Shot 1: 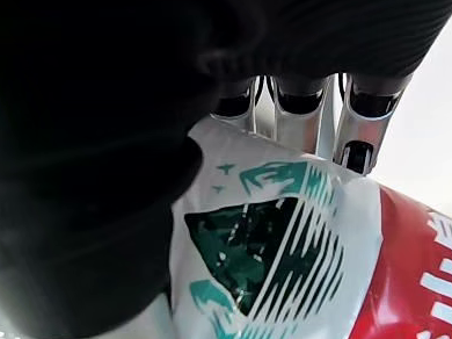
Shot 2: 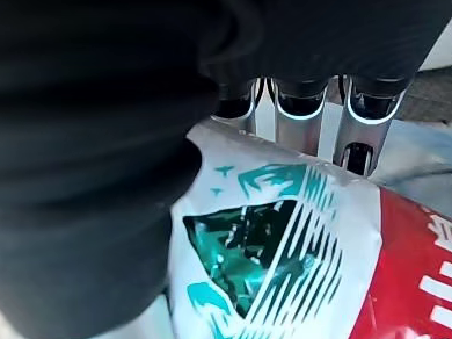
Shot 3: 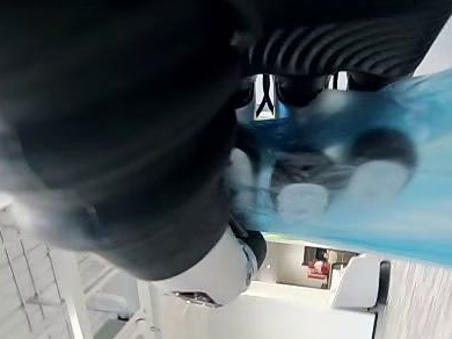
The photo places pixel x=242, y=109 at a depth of 9.3 centimeters.
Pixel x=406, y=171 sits 8.1 centimeters from the camera.
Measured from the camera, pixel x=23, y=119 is 4.9 centimeters away.
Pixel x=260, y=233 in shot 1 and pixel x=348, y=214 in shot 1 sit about 2.5 centimeters from each other.
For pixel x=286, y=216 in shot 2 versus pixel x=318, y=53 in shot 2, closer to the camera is pixel x=318, y=53 in shot 2.
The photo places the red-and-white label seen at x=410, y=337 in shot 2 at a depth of 7.6 centimeters.
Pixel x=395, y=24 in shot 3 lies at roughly 6.1 centimeters from the camera.
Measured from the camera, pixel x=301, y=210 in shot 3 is 9.2 centimeters away.
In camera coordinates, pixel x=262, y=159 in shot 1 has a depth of 9.6 centimeters.
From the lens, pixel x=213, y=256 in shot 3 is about 9.0 centimeters away.
